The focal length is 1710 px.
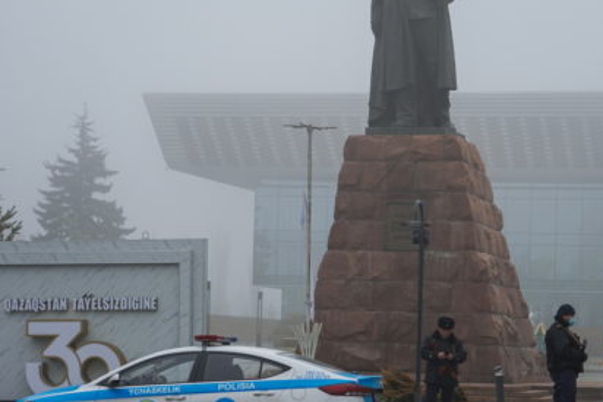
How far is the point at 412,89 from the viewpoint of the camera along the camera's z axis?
31.2 meters

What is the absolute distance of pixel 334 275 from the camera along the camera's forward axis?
29.9m

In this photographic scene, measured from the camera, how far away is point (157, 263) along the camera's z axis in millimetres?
24385

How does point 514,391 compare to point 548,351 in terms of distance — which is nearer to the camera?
point 548,351

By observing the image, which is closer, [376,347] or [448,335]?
[448,335]

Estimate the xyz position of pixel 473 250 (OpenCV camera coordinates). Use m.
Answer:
(2.96, 0.86, 29.43)

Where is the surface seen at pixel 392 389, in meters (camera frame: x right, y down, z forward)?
(1.31, 2.70, 24.42)

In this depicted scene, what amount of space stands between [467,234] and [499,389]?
13.7 feet

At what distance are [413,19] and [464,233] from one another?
4419mm

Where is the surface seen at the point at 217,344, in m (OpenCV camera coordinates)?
(-0.93, 1.58, 18.95)

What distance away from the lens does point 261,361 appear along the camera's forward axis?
18041 mm

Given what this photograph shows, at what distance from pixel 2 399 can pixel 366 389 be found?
860 centimetres

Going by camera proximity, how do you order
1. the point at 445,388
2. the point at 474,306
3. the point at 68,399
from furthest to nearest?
the point at 474,306, the point at 445,388, the point at 68,399

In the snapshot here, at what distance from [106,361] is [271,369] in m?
6.89

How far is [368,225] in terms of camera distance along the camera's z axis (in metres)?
30.0

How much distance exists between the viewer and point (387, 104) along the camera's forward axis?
31309 mm

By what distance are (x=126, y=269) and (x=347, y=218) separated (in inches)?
256

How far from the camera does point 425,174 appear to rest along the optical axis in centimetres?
2996

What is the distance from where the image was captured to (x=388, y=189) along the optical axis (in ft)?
98.7

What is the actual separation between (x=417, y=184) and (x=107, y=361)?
7.82 meters

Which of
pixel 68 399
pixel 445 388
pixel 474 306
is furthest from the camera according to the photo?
pixel 474 306

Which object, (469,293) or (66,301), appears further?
(469,293)

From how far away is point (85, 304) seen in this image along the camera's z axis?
2461cm
